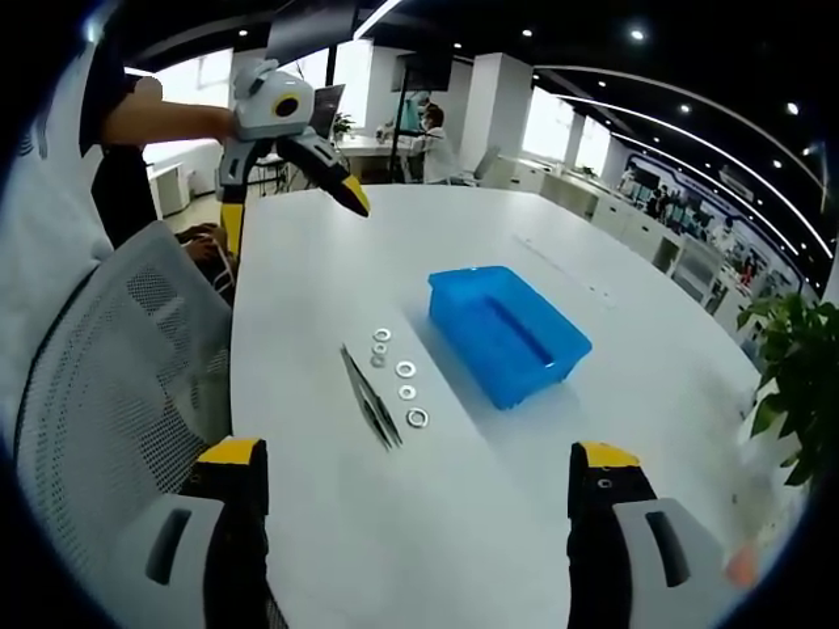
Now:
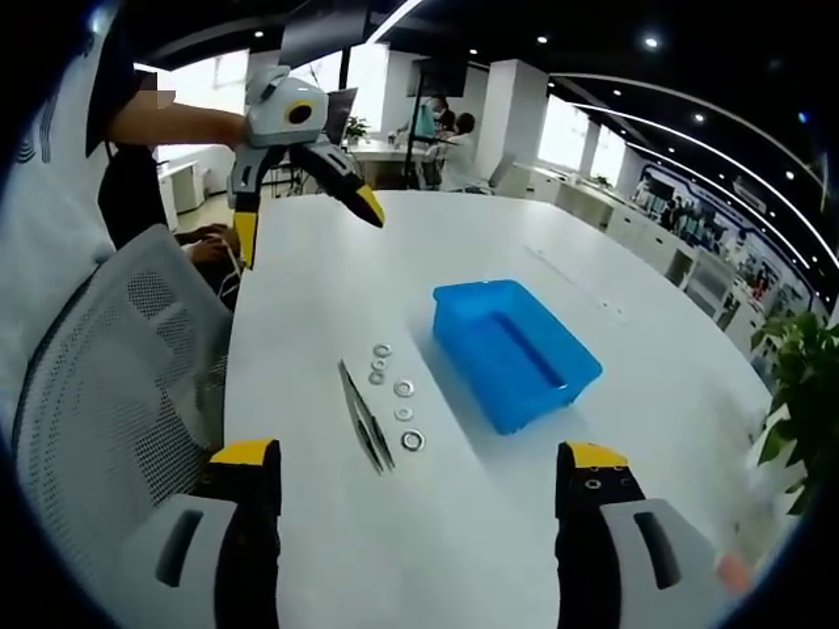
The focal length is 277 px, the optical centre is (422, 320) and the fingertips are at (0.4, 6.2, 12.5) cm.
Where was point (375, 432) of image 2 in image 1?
[381, 411]
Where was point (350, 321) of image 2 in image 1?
[348, 309]
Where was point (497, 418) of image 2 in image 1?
[495, 395]
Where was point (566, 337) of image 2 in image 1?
[556, 317]
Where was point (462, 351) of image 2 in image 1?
[458, 334]
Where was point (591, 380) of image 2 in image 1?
[582, 356]
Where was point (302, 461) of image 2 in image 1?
[310, 445]
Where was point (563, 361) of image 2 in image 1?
[554, 340]
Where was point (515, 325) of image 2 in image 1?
[508, 310]
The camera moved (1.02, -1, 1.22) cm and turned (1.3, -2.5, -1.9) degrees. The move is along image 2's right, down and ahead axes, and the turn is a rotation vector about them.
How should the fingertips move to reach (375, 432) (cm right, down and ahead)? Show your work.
Match in image 1: (381, 411)
Lens distortion: too large to triangulate
Depth ≈ 22.0 cm
Right of the camera ≈ -4.0 cm
Down from the camera ≈ 9.5 cm
Offset = (right, down, depth) − fingertips = (-4.0, 9.5, 22.0) − (0.4, 6.2, 12.5) = (-4.4, 3.3, 9.5) cm
Is that point where the fingertips would close? no
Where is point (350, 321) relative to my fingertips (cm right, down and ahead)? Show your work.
Match in image 1: (348, 309)
Lens distortion: small
Corrected for the turn = (348, 309) rotated by (-1.3, 2.5, 1.9) degrees = (361, 313)
Disparity in x = 361 − 350 = 11 px
Pixels from centre = 361 − 422 = -61 px
Depth = (focal length × move right − pixels from centre × move ahead) / disparity = (277 × 1.02 − (-61) × 1.22) / 11 = (282.54 − (-74.42)) / 11 = 356.96 / 11 = 32.5 cm
Right of the camera ≈ -8.6 cm
Down from the camera ≈ 0.1 cm
Offset = (right, down, depth) − fingertips = (-8.6, 0.1, 32.5) − (0.4, 6.2, 12.5) = (-9.0, -6.1, 20.0) cm
Is that point where the fingertips would close? no
